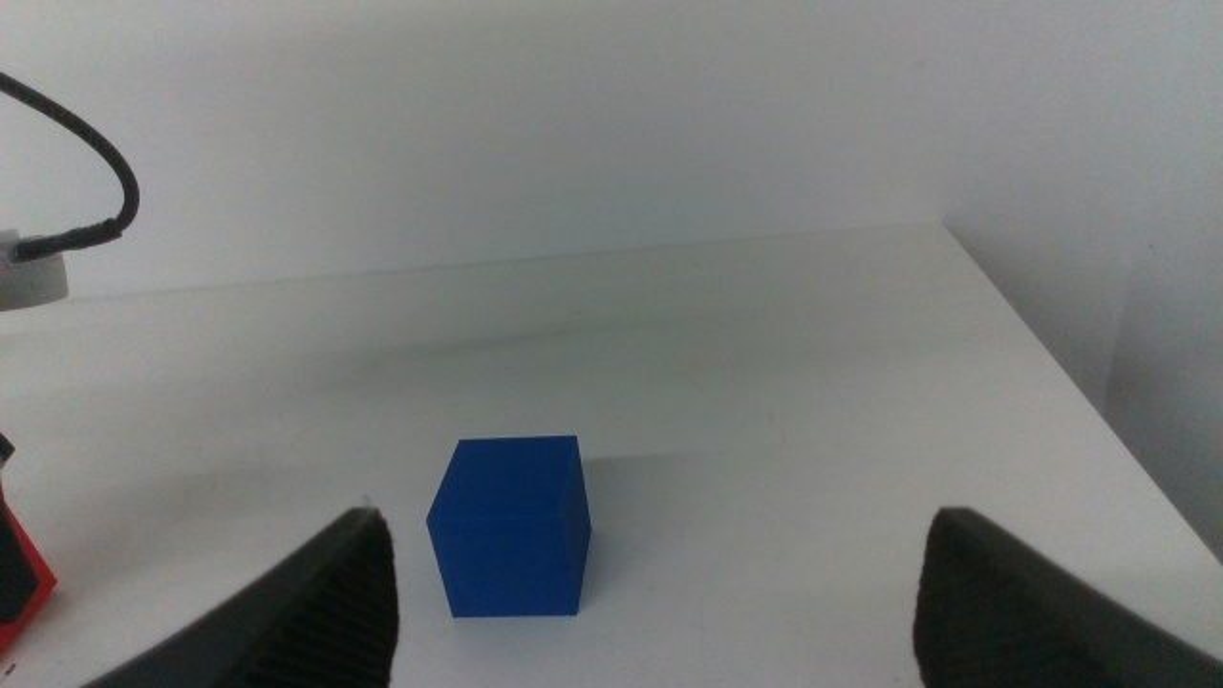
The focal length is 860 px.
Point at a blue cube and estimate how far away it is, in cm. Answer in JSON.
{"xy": [507, 522], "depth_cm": 30.6}
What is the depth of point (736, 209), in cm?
62.3
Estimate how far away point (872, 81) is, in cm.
57.8
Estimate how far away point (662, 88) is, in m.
0.581
